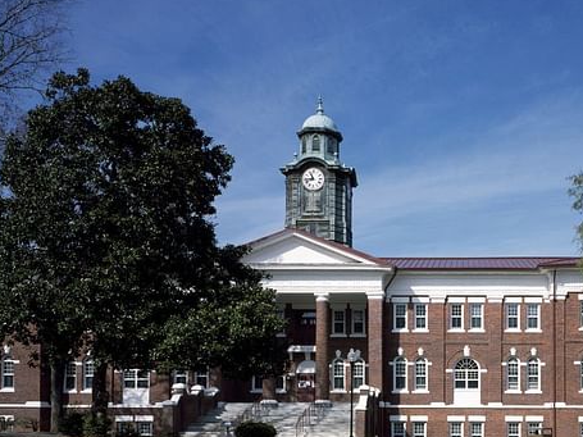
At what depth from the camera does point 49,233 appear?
2850 cm

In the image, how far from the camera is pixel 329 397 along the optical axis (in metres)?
46.5

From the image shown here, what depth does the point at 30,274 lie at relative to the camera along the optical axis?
28573 millimetres

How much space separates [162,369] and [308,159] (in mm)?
25885

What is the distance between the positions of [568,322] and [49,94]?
88.0 ft

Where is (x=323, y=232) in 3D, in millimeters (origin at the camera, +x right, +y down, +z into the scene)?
(1605, 706, 52700)

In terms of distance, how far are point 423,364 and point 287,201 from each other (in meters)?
11.5

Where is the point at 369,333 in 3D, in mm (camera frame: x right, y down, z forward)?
(3427, 5056, 46081)

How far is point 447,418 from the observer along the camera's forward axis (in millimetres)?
46884

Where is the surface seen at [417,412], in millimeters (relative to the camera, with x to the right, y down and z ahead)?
(5624, 8666, 47027)

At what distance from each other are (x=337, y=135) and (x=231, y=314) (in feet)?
89.1

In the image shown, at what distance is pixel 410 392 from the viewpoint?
4726cm

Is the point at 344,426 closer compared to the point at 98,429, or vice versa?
the point at 98,429

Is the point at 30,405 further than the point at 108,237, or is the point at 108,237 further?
the point at 30,405

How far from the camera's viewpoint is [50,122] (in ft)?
96.8

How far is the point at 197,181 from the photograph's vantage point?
29792 mm

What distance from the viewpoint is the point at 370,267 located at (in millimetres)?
46010

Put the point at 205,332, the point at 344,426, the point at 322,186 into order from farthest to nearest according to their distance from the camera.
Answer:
the point at 322,186
the point at 344,426
the point at 205,332

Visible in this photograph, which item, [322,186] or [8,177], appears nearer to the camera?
[8,177]

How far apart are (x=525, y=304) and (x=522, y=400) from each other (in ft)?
14.1

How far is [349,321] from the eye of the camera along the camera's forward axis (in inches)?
1917

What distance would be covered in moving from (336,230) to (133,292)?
25.3 metres

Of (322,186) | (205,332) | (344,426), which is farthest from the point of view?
(322,186)
